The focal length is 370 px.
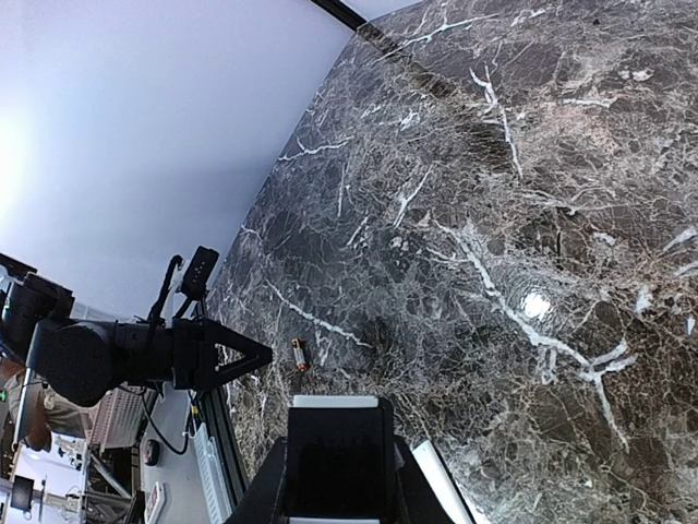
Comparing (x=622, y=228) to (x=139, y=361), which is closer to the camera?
(x=622, y=228)

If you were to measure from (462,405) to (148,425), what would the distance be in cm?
95.6

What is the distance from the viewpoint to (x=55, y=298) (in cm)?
27.5

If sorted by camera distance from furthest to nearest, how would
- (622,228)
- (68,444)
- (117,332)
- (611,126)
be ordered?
(68,444), (117,332), (611,126), (622,228)

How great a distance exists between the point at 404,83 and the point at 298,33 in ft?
1.388

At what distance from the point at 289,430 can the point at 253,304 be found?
20.03 inches

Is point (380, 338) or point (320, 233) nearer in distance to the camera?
point (380, 338)

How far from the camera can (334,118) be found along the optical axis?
58.8 cm

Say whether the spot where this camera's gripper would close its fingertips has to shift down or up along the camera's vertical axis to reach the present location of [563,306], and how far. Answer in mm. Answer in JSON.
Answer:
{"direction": "up", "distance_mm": 27}

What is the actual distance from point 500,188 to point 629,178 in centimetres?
10.4

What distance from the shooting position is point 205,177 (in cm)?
74.8

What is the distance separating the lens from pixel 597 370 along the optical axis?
163 millimetres

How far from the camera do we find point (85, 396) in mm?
221

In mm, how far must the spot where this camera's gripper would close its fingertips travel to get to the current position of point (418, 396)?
179

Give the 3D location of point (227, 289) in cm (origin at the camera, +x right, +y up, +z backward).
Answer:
(-21.5, -5.1, -70.1)

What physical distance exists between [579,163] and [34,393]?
135.7 centimetres

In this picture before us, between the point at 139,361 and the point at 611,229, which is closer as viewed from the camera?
the point at 611,229

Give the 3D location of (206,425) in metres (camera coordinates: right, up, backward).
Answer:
(-0.217, -0.266, -0.552)

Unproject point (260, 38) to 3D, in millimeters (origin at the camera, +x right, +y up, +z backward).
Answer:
(-168, 481, -692)

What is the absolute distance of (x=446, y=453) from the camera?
0.218m

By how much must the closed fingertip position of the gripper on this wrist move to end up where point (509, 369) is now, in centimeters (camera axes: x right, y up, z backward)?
(10.5, -1.3, -11.4)

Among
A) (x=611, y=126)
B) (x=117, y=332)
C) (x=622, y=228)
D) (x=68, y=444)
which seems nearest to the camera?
(x=622, y=228)

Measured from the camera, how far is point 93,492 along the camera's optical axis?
2520 mm

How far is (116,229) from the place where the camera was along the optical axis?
71.2 cm

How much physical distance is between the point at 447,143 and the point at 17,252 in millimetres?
885

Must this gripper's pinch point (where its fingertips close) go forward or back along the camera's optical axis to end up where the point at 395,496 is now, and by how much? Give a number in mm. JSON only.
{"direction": "back", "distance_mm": 25}

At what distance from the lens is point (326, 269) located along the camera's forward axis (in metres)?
0.428
